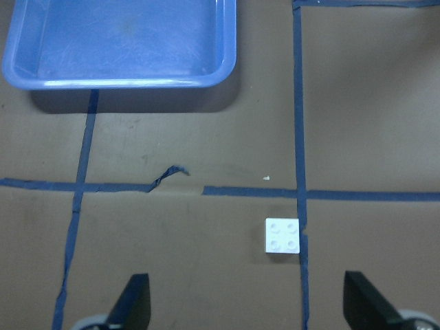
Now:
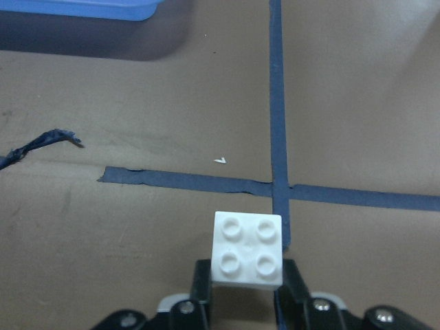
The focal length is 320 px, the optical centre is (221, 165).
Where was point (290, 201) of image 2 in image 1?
[307, 200]
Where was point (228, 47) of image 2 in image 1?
[267, 96]
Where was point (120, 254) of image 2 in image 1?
[219, 233]
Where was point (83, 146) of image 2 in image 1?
[189, 175]
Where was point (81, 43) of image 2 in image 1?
[174, 103]
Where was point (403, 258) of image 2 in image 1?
[369, 229]
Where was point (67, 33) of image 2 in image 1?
[164, 96]
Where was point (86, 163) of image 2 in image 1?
[193, 185]
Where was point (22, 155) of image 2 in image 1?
[159, 182]
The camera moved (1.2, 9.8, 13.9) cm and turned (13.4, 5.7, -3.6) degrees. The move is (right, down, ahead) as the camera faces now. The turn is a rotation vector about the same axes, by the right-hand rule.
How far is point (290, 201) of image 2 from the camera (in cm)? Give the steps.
Match in image 1: (307, 200)
Lens distortion: small
Without the rotation = (307, 200) rotated by (-13.4, -5.7, 3.6) degrees = (273, 282)
Parallax in y = 282 - 201 = 81 px
Pixels from centre = 282 - 165 = 117 px
Depth = (focal length * move down - pixels from centre * move ahead) / parallax = (320 * 9.8 - 117 * 13.9) / 81 = (3136 - 1626.3) / 81 = 1509.7 / 81 = 18.6 cm
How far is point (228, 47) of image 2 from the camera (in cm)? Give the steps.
Match in image 1: (267, 96)
Lens distortion: small
Without the rotation = (267, 96) rotated by (-13.4, -5.7, 3.6) degrees = (236, 174)
Parallax in y = 174 - 47 = 127 px
Pixels from centre = 174 - 165 = 9 px
Depth = (focal length * move down - pixels from centre * move ahead) / parallax = (320 * 9.8 - 9 * 13.9) / 127 = (3136 - 125.1) / 127 = 3010.9 / 127 = 23.7 cm
